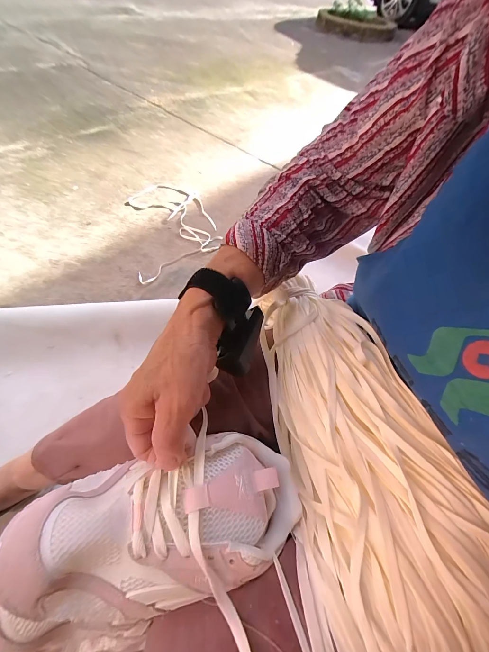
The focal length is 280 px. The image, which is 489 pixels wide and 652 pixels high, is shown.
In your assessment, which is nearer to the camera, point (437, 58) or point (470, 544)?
point (437, 58)

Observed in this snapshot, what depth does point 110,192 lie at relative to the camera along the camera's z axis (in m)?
1.181

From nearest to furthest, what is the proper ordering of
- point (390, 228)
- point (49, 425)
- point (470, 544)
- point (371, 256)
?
point (470, 544)
point (390, 228)
point (371, 256)
point (49, 425)

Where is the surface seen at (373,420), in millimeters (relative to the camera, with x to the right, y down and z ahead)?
(116, 84, 248)

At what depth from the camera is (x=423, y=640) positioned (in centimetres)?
18.6

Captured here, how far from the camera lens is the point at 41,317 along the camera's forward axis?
0.700m

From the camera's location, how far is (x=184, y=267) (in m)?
0.926

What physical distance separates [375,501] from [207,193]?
1.290 meters

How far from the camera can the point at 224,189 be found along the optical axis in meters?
1.263

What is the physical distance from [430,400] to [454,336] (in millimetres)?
53

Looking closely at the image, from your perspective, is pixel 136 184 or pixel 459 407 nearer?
pixel 459 407

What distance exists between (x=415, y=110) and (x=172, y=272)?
80.3 centimetres

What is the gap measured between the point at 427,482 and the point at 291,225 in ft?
0.787

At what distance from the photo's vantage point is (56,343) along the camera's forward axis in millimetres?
684

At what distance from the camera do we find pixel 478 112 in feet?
0.561

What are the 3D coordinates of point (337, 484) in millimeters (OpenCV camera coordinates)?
(81, 139, 241)

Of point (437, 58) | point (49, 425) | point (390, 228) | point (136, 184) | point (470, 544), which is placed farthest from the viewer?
point (136, 184)

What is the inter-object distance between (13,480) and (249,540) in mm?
425

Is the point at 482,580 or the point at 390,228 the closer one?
the point at 482,580

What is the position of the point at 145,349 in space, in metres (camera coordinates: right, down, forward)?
(-0.251, 0.060, 0.701)

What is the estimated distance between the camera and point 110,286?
84.4 centimetres

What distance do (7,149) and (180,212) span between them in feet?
3.561

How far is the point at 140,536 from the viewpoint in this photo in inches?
7.58
